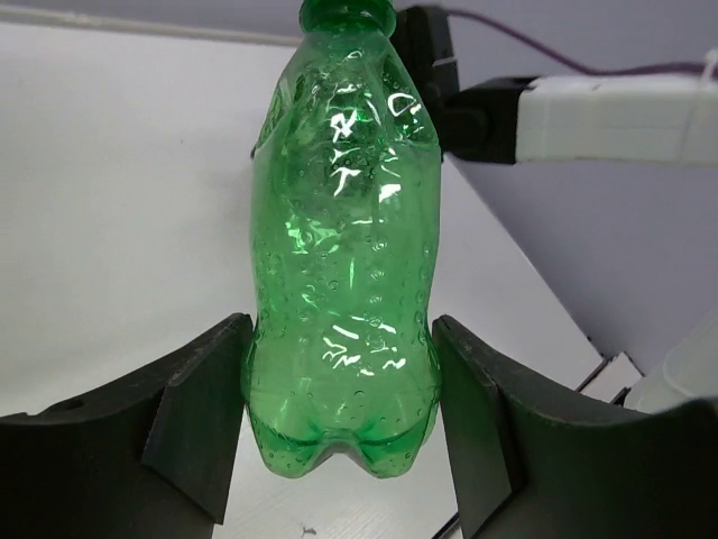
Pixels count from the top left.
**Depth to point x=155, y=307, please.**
approx. 40.0 cm

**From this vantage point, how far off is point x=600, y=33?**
approx. 62.5 cm

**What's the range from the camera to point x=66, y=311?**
approx. 36.2 cm

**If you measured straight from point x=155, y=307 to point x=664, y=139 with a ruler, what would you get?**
approx. 42.1 cm

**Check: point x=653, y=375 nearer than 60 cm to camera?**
yep

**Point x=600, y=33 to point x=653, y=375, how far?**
approx. 51.0 cm

